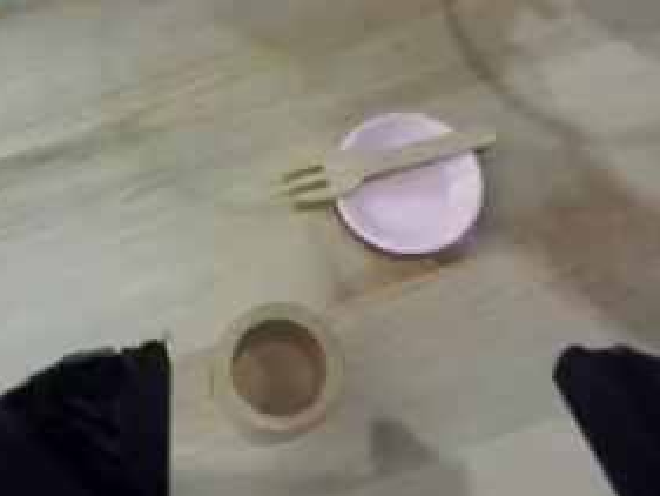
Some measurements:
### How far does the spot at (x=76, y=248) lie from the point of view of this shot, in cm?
approx. 44.7 centimeters

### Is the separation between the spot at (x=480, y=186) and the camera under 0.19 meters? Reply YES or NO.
NO

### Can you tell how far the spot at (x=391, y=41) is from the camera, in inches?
approx. 20.1 inches

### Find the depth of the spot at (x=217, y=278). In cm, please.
approx. 45.3 centimeters

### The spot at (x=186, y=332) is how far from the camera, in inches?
approx. 17.4 inches

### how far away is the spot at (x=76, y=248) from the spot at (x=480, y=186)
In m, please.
approx. 0.217 meters

